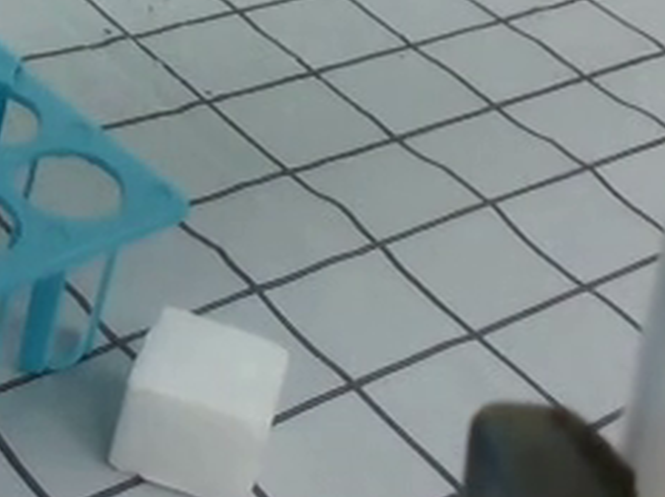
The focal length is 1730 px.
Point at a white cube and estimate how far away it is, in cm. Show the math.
Pixel: (203, 384)
Endpoints: (172, 488), (227, 323)
Size in the image = sqrt((227 - 172)^2 + (488 - 323)^2) = 174 px
Actual size ≈ 4.2 cm
Distance from the camera = focal length * actual size / size in the image = 1730 * 4.2 / 174 = 41.8 cm
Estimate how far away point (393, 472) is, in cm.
43.2
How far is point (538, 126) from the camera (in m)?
0.59
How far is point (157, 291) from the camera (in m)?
0.47
